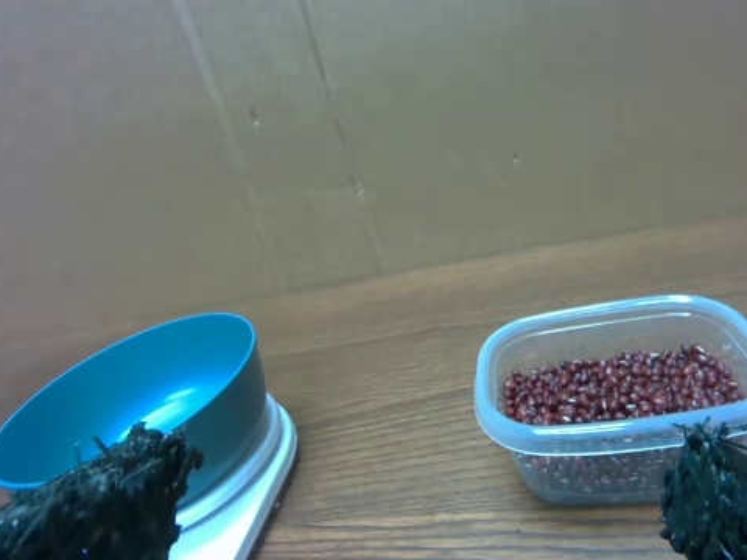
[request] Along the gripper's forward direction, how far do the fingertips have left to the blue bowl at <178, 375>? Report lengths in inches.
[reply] About 10.4 in.
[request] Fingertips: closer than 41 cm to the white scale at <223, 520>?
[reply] Yes
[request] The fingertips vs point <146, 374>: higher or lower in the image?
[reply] In the image, the fingertips appear lower than point <146, 374>.
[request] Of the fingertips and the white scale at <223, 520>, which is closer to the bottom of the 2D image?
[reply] The white scale at <223, 520> is nearer the bottom of the 2D image than the fingertips.
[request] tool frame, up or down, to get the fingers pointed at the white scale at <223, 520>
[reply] Move down.
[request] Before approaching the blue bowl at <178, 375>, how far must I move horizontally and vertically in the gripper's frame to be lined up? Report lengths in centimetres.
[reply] Move 21.0 cm to the left and 17.1 cm down.
